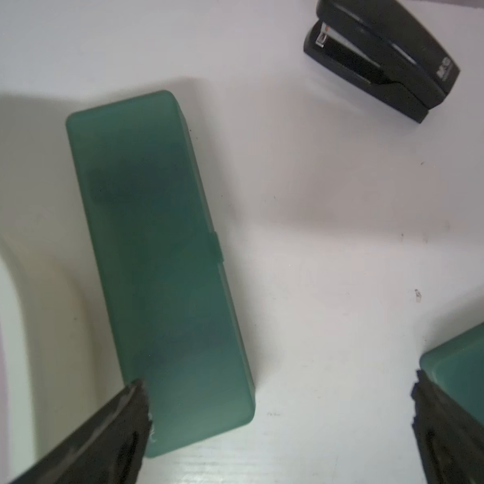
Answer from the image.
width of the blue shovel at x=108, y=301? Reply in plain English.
I don't see a blue shovel.
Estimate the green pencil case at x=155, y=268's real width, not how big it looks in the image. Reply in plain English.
A grasp on the green pencil case at x=155, y=268 requires a jaw opening of about 7.3 cm.
